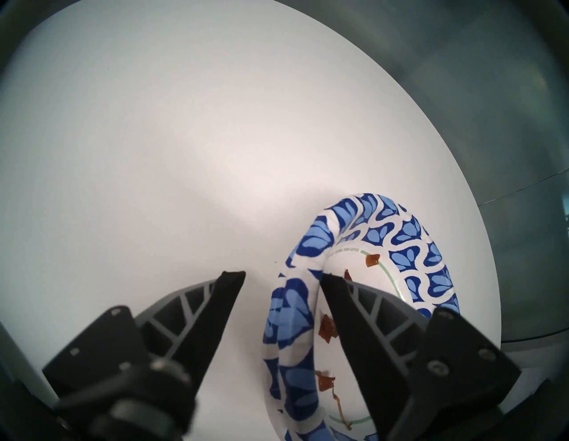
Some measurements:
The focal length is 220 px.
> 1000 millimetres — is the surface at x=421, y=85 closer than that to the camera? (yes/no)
yes
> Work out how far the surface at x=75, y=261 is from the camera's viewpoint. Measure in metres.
Somewhere near 0.100 metres.
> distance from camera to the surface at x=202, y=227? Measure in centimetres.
Looks like 14.0 centimetres.
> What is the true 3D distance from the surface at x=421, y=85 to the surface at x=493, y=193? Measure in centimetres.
I'd say 38.0 centimetres.
